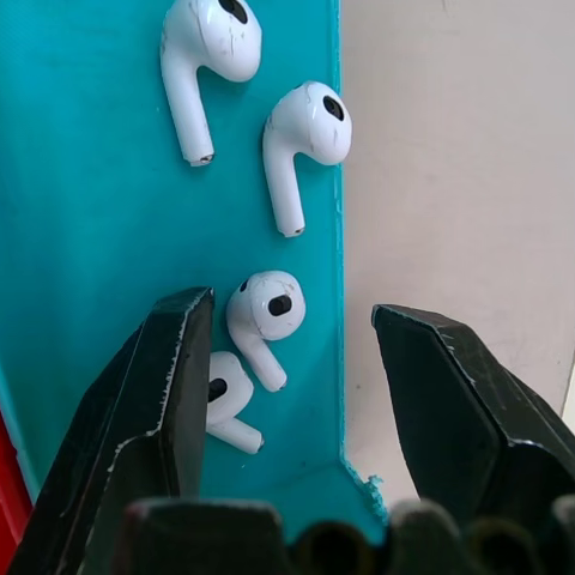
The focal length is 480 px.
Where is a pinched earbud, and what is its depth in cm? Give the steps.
Location: (265, 310)
Endpoints: (226, 317), (290, 335)
Apparent size = sqrt((290 - 226)^2 + (335 - 317)^2) = 66 px
Actual size ≈ 1.5 cm
Depth = focal length * actual size / apparent size = 480 * 1.5 / 66 = 10.9 cm
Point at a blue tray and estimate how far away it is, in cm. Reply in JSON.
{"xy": [77, 216], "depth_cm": 9.1}
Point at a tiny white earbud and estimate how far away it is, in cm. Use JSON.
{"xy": [310, 122], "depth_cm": 9.4}
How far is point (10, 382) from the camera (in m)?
0.086
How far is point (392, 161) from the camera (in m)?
0.124
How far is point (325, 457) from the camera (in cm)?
14.1
